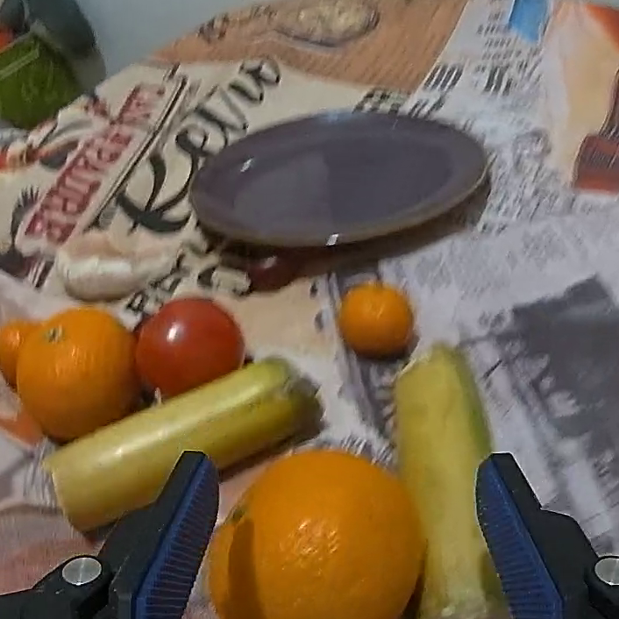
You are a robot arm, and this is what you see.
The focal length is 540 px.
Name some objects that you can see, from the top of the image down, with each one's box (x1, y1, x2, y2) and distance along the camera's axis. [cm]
- gray oval plate: [191, 111, 487, 248]; 35.4 cm
- orange fruit: [338, 282, 414, 358]; 23.1 cm
- red tomato: [136, 297, 245, 398]; 21.6 cm
- orange fruit: [17, 308, 140, 442]; 21.0 cm

